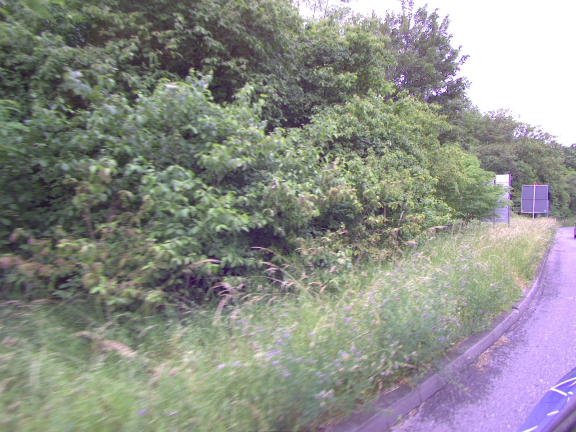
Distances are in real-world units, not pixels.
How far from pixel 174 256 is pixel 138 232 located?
1128mm

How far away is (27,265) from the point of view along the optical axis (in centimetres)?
270

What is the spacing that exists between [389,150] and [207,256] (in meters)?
4.74

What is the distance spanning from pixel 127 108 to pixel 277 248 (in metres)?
2.56

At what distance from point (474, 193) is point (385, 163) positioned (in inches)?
453

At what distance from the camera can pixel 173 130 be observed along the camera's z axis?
176 inches

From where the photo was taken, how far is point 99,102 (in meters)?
3.44

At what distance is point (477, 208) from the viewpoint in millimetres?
15865

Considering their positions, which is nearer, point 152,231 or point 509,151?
point 152,231

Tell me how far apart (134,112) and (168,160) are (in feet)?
2.03

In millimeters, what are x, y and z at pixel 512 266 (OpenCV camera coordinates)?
(4134, 896, 6751)

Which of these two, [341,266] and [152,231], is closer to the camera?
[152,231]

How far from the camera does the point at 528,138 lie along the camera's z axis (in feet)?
200

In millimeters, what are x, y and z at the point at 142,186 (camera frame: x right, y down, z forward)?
(-1515, -298, 3657)

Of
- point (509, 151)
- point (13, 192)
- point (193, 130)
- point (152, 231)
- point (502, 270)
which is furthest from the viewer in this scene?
point (509, 151)

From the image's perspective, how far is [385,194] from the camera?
6126mm

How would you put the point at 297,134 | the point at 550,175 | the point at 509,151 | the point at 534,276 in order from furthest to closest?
the point at 550,175 > the point at 509,151 > the point at 534,276 > the point at 297,134

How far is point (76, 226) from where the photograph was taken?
13.3 feet

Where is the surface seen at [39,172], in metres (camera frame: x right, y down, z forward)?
(-3.44, -0.57, 4.82)

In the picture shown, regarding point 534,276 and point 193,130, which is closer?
point 193,130

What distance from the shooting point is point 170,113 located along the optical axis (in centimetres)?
372

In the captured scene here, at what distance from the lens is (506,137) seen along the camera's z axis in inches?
2127

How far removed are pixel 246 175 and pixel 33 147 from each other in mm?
2595
